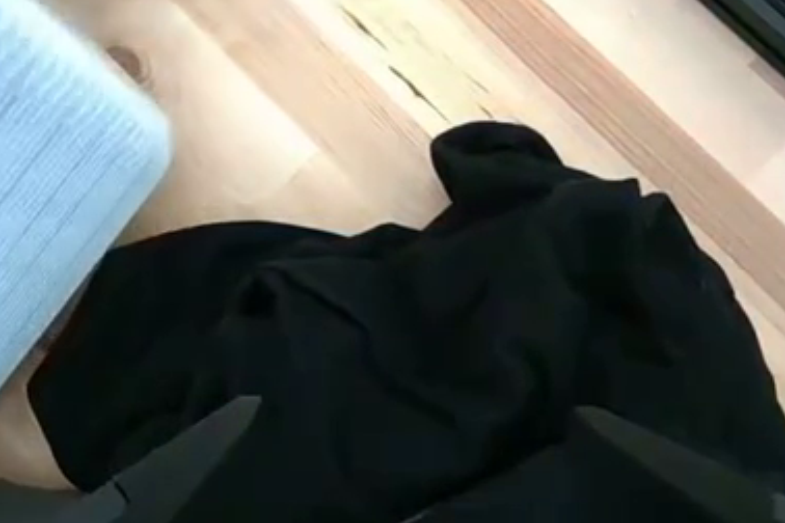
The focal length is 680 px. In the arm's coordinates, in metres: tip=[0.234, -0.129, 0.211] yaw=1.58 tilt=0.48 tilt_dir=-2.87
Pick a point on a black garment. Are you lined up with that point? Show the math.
Black garment: pixel (459, 333)
Where the gripper would land: (436, 406)
Gap right in the picture ≈ 0.008 m
Gap up in the picture ≈ 0.025 m
Picture right, in the arm's axes = (cos(yaw), sin(yaw)) = (cos(1.58), sin(1.58)) = (-0.009, 1.000)
Picture up, in the arm's axes = (-sin(yaw), cos(yaw)) = (-1.000, -0.009)
Move = gap right · picture right + gap up · picture up = 0.008 · (-0.009, 1.000) + 0.025 · (-1.000, -0.009) = (-0.025, 0.008) m
New position = tip + move = (0.234, -0.129) + (-0.025, 0.008) = (0.209, -0.121) m
Length of the move = √((-0.025)² + 0.008²) = 0.026 m
Lined up (within 0.02 m)? 0.026 ≥ 0.02, so no
